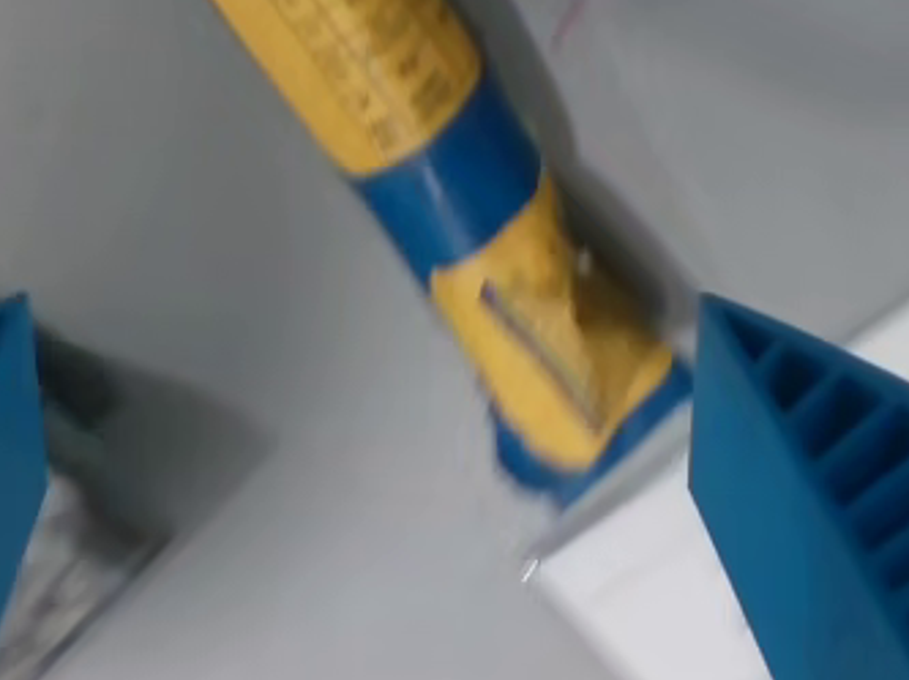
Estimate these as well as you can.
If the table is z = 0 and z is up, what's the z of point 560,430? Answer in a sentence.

Its height is 3.0 centimeters.

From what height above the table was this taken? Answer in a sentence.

The camera is at 29.8 centimeters.

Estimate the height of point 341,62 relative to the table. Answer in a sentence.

It's 3.2 centimeters up.

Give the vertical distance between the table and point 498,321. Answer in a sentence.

Its height is 3.2 centimeters.

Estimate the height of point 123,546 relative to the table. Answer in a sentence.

Its height is 2.9 centimeters.

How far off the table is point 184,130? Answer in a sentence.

Its height is 0.0 centimeters.

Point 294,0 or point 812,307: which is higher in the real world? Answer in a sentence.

It's point 294,0.

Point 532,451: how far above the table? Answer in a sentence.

Its height is 2.7 centimeters.

